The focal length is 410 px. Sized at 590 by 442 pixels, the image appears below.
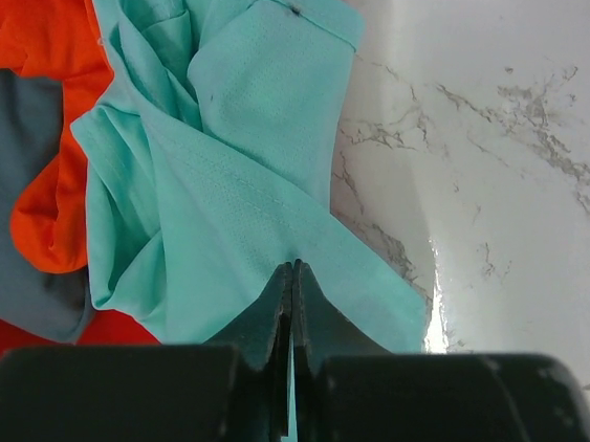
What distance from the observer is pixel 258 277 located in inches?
6.27

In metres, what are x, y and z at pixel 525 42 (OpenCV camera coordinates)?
(0.108, -0.084, 0.190)

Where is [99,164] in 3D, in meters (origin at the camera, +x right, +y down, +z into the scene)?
(-0.111, -0.032, 0.232)

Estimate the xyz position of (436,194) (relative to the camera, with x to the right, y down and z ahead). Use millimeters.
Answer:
(77, -15, 222)

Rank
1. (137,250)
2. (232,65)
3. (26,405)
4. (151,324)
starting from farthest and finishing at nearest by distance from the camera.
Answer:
(151,324) > (137,250) > (232,65) > (26,405)

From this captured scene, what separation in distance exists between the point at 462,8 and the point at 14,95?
0.886 feet

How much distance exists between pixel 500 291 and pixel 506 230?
3.4 centimetres

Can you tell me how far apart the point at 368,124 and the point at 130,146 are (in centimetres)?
13.5

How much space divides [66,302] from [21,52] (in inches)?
6.83

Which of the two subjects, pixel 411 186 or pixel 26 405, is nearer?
pixel 26 405

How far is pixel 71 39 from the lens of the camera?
8.97 inches

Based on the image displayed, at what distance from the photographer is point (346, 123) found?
232 mm

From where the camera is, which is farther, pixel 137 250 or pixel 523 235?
pixel 137 250

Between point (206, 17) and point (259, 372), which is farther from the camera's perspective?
point (206, 17)

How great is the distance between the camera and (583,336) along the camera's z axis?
0.687 feet

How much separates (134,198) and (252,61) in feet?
0.459

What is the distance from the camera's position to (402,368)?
0.108 feet

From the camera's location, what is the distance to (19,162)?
26.1cm

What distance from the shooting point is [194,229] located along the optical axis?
0.713ft

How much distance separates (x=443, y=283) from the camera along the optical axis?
23.1cm

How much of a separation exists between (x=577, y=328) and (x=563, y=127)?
10.3 centimetres

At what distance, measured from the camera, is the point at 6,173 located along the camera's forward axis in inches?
10.28

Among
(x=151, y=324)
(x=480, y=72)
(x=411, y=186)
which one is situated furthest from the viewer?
(x=151, y=324)
